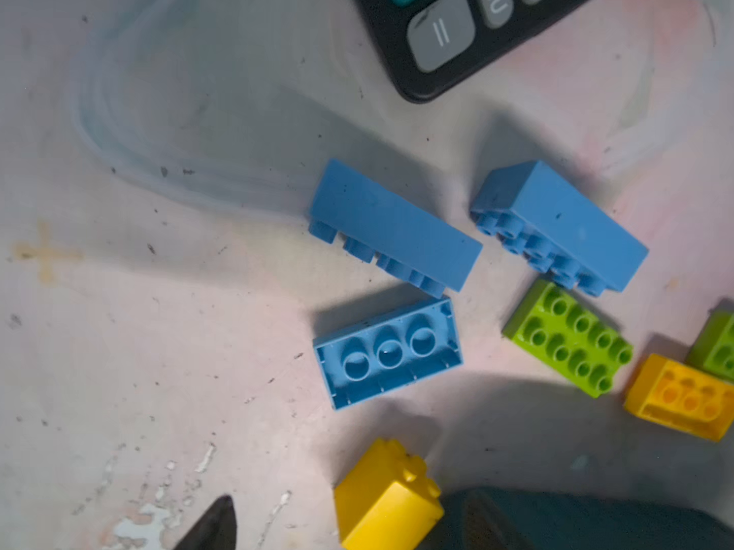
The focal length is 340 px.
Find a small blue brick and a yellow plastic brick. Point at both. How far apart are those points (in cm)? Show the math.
Small blue brick: pixel (529, 209), depth: about 12.9 cm
Yellow plastic brick: pixel (387, 498), depth: about 15.1 cm
Gap across the image: about 12.4 cm
Depth gap = 15.1 - 12.9 = 2.2 cm
Total distance = sqrt(gap across the image^2 + depth gap^2) = sqrt(12.4^2 + 2.2^2) = 12.6 cm
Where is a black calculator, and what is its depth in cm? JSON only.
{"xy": [444, 27], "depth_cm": 11.7}
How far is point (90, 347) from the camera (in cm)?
14.6
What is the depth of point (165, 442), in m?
0.162
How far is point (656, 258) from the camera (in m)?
0.178
